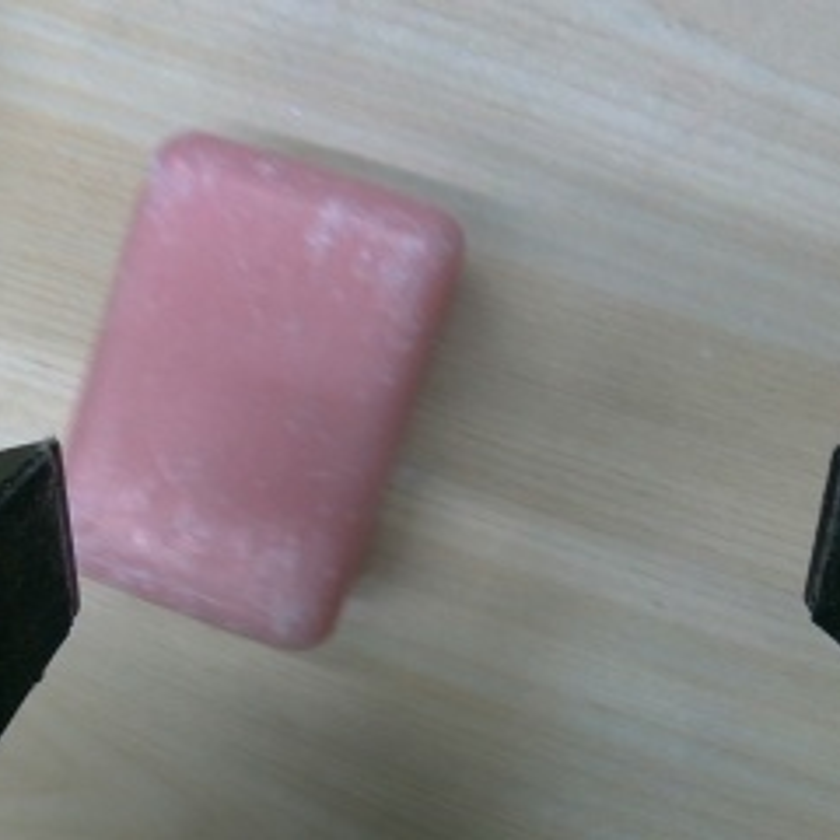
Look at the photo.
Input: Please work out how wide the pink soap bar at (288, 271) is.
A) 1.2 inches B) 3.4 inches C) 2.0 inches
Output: C) 2.0 inches
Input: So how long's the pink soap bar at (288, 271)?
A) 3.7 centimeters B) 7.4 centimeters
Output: B) 7.4 centimeters
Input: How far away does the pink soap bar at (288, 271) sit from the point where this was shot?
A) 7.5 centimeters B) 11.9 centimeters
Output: B) 11.9 centimeters
